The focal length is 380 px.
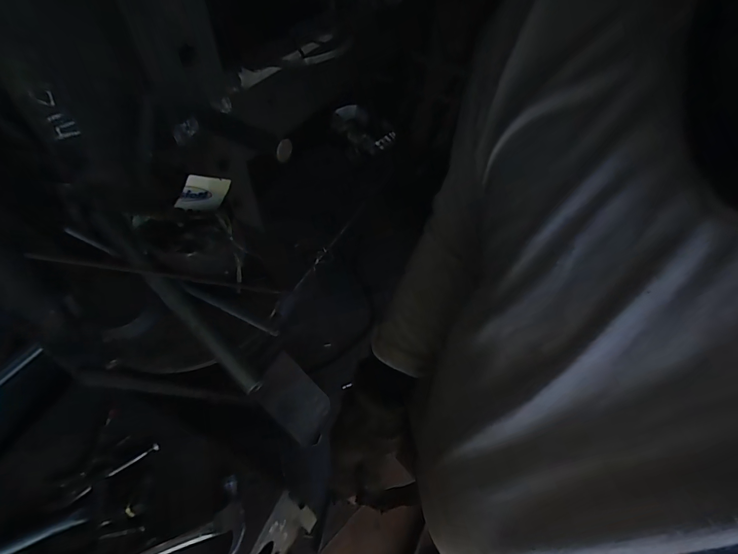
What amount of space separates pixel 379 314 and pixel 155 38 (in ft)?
3.715

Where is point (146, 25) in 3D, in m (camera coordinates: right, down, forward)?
(-0.282, -0.318, 0.487)

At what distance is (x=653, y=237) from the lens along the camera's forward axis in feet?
0.519

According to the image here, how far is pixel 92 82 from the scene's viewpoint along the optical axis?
0.526 m

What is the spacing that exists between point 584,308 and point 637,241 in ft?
0.122

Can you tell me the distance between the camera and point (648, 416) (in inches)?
6.76

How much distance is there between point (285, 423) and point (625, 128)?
1.077 m

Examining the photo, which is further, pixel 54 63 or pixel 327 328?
pixel 327 328

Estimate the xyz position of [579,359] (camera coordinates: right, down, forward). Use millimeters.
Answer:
(101, 40, 185)

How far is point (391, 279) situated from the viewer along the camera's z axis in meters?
1.440

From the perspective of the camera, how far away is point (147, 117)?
0.588m

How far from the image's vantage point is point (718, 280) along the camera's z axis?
0.478 ft

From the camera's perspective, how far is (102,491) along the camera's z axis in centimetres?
65.5

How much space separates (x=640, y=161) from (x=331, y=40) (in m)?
0.765

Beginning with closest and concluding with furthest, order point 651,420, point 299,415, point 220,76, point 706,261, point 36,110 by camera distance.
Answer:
point 706,261
point 651,420
point 36,110
point 220,76
point 299,415

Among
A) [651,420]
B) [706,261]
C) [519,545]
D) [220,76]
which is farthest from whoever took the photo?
[220,76]

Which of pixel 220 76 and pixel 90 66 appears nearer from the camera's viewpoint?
pixel 90 66

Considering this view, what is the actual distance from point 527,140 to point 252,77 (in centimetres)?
60.5

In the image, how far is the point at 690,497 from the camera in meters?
0.157

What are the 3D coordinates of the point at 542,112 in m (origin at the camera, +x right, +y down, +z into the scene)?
(0.086, -0.081, 0.190)

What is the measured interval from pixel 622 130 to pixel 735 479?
0.144 m

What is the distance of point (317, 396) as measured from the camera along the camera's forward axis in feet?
3.805

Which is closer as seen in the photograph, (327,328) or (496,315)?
(496,315)
